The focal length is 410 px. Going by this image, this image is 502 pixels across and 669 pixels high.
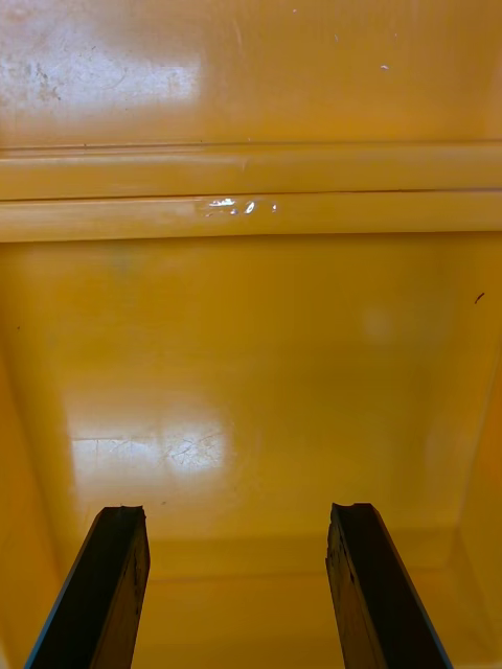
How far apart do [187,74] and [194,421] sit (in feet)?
0.635

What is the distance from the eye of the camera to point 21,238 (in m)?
0.160

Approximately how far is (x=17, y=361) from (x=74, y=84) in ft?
0.510

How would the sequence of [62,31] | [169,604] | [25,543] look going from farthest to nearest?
[169,604] → [25,543] → [62,31]

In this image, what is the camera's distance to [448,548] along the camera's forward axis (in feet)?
1.001

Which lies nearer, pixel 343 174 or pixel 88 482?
pixel 343 174

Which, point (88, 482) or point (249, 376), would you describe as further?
point (88, 482)

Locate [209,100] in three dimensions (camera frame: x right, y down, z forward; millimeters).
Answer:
(-15, -109, 198)

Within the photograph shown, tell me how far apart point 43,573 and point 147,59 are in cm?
32.9

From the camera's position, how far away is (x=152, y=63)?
0.192 meters

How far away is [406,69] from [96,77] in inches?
5.83

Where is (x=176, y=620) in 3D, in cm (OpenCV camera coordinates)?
(-4.7, 21.3, 29.2)

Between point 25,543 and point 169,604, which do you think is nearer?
point 25,543

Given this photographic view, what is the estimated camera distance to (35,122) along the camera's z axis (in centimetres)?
20.0

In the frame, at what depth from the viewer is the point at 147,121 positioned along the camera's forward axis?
201mm

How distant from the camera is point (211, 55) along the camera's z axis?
0.628 feet

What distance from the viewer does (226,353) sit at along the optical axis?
9.68 inches

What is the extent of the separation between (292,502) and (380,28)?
0.282 meters

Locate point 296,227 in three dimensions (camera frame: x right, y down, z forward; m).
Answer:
(0.021, -0.037, 0.158)

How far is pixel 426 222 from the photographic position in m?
0.159

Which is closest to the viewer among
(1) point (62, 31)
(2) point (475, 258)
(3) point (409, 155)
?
(3) point (409, 155)

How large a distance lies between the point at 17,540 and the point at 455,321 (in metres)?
0.305

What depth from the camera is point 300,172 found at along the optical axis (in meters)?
0.151
